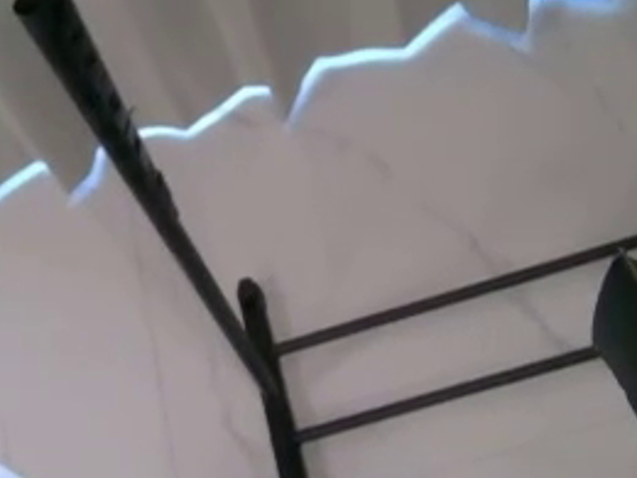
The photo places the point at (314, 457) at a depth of 110cm.
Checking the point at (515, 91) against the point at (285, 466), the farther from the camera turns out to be the point at (515, 91).
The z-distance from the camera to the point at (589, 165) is 129cm.
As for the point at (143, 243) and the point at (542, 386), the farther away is the point at (143, 243).
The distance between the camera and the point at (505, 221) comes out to 126cm.
